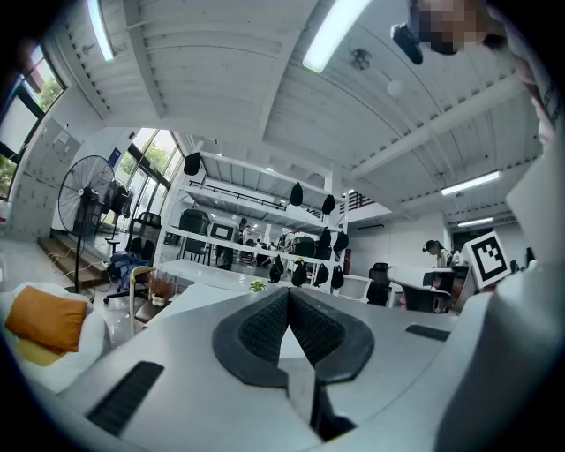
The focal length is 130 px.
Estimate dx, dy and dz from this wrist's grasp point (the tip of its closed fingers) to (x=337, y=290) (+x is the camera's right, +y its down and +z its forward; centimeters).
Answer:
(61.8, 74.6, 132.7)

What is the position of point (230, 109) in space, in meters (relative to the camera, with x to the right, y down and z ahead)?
(-0.828, -1.730, 1.575)

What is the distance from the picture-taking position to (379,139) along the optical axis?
5.327ft

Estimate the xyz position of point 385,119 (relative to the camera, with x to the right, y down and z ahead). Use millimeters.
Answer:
(1378, -1435, 1290)

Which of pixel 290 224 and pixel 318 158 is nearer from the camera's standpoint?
pixel 290 224

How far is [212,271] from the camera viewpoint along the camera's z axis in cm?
138.1

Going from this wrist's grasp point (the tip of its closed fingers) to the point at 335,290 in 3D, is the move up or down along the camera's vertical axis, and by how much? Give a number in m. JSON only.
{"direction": "down", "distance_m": 0.792}

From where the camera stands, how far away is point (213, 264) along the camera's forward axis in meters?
3.199

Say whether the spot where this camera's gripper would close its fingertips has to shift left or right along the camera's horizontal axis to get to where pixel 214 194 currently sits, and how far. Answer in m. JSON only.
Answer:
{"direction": "left", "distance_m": 0.694}

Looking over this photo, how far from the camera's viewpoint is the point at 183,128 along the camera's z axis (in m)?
1.670

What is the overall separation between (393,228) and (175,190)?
559.8 centimetres

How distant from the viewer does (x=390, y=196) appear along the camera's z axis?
116.40 inches

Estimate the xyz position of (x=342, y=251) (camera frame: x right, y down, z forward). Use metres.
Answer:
(0.704, 0.340, 1.535)

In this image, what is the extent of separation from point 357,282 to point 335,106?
89.34 inches

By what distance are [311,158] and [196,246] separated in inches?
102.85

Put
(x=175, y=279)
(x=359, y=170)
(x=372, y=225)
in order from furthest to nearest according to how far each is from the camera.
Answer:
(x=372, y=225), (x=359, y=170), (x=175, y=279)

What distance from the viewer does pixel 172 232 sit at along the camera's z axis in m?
1.003

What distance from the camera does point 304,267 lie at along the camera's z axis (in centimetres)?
130.4

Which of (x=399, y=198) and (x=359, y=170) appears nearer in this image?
(x=359, y=170)

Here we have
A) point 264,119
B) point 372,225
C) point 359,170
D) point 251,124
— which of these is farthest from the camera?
point 372,225

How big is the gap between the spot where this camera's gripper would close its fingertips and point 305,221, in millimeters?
1364

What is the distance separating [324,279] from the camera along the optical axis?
1.318 metres

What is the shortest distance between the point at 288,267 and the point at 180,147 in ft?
24.122

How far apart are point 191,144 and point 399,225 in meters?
8.749

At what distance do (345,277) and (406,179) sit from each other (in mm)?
2585

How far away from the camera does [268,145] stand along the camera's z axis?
6.604ft

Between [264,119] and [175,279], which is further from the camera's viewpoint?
[264,119]
